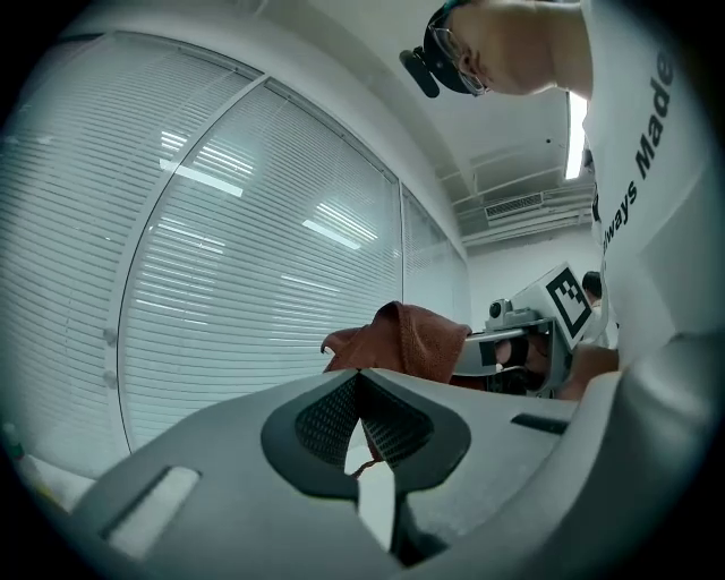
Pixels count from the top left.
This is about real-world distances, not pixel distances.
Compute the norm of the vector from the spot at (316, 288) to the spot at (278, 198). 422 millimetres
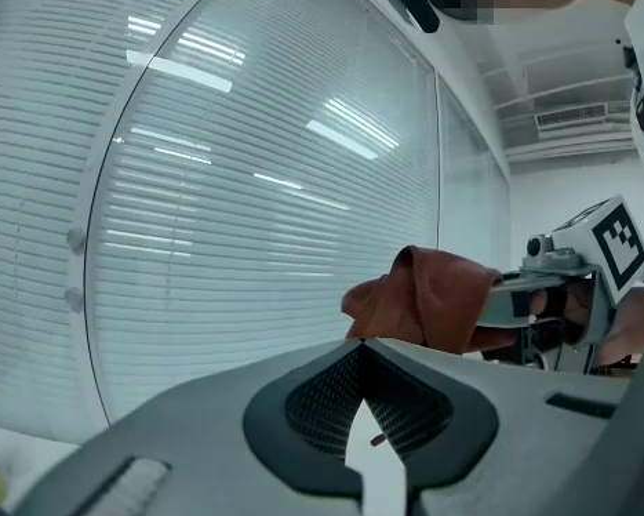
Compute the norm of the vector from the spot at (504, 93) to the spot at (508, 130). 727 millimetres
